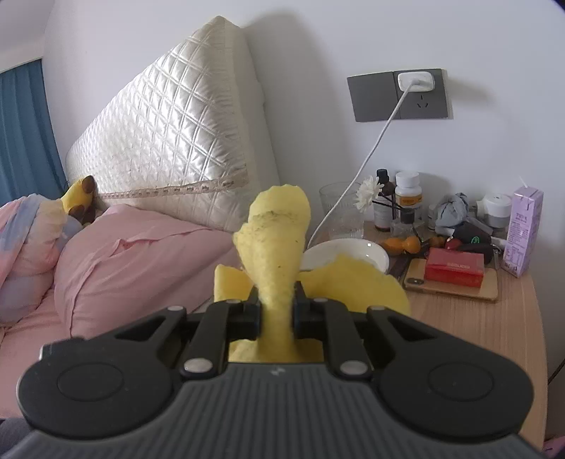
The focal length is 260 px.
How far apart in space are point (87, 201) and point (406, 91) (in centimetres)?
130.1

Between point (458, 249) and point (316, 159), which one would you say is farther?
point (316, 159)

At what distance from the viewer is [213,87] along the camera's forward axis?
435 mm

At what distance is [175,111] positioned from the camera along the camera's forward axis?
0.490 meters

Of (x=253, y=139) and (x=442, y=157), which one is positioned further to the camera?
(x=253, y=139)

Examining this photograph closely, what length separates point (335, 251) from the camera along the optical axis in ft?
1.369

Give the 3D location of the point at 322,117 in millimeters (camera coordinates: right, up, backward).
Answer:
(89, 215, -473)

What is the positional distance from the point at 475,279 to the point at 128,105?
2.848 feet

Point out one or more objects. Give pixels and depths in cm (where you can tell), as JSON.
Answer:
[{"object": "phone", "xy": [417, 282], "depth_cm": 31.4}, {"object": "glass", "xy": [341, 212]}, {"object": "yellow cloth", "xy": [279, 240], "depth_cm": 13.4}, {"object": "wooden bedside table", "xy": [477, 318], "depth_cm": 23.5}, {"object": "charger cable", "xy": [357, 173]}, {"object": "quilted headboard cushion", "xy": [170, 141], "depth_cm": 54.1}]

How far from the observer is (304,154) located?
53.4 centimetres

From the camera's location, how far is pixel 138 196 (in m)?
0.736

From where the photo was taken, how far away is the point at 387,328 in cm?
7.2

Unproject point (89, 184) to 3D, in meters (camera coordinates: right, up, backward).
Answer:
(-0.885, 0.208, -1.015)

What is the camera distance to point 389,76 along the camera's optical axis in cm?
35.9

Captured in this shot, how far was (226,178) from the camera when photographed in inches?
19.77

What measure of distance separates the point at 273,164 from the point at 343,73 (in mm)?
245

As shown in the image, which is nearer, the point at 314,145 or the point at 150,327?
the point at 150,327

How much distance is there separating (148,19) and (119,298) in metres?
0.820
